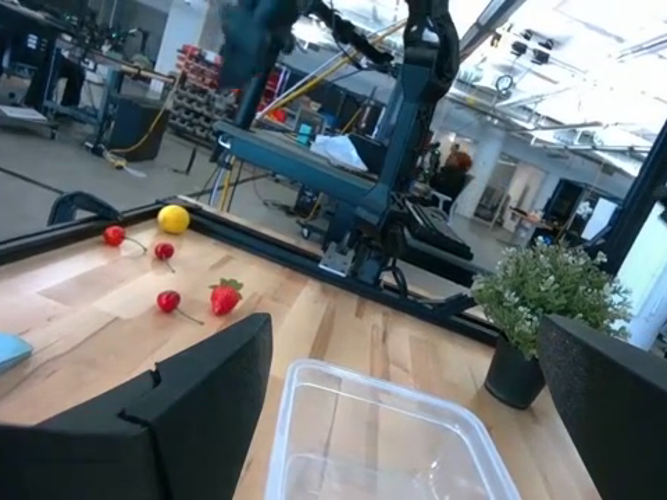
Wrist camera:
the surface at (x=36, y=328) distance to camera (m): 0.40
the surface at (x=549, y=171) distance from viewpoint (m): 4.31
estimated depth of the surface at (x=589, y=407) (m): 0.08
